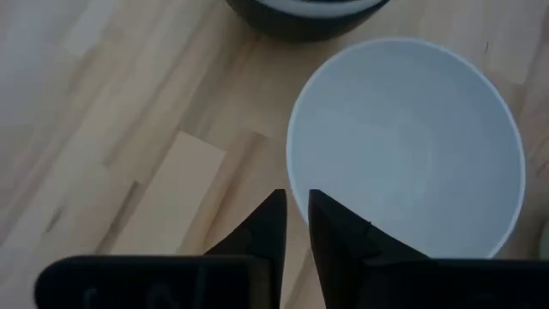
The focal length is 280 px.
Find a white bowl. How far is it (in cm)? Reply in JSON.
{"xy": [407, 147], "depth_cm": 23.0}
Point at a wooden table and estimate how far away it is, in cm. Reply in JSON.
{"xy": [129, 112], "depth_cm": 22.1}
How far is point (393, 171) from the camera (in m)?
0.233
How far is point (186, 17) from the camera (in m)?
0.241
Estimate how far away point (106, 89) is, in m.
0.222
